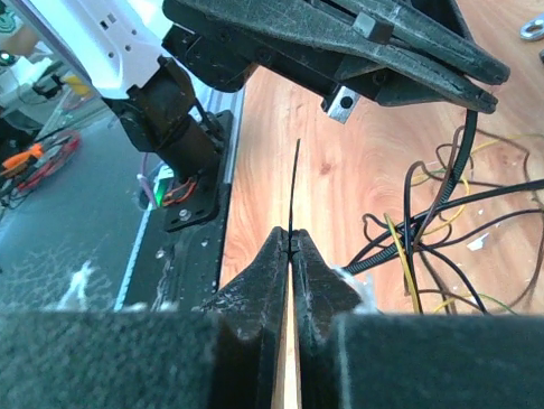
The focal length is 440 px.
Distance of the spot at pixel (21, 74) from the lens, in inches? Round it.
Approx. 50 in
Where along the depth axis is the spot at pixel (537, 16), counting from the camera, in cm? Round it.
Approx. 41 cm
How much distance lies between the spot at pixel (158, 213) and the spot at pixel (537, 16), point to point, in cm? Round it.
Approx. 47 cm
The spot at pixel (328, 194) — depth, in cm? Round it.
Approx. 42 cm
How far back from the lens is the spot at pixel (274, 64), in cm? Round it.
Approx. 19 cm
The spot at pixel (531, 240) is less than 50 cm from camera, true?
Yes
